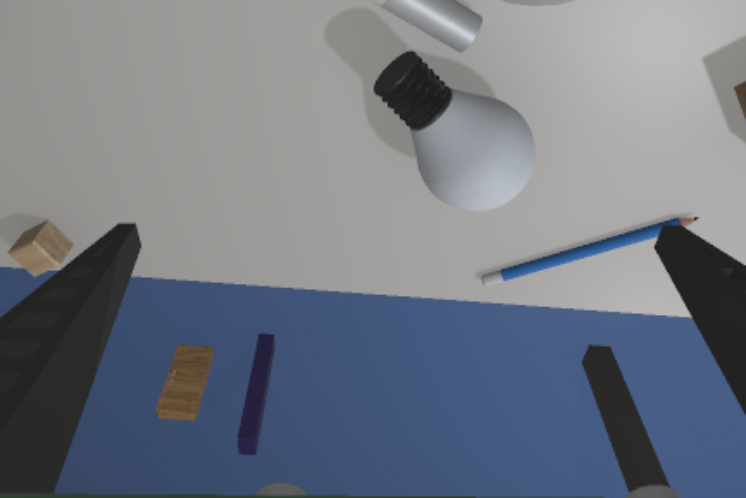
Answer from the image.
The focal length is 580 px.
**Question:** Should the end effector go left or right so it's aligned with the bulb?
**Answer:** Right

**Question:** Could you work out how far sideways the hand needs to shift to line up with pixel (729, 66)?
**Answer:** Right by 17.3 cm

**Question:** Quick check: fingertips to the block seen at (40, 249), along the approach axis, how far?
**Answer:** 16.4 cm

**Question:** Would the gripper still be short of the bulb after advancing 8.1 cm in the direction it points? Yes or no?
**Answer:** Yes

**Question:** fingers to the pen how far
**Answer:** 25.4 cm

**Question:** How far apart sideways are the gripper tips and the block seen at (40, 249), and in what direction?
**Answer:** Left by 18.7 cm

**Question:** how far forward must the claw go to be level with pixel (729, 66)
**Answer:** 16.8 cm

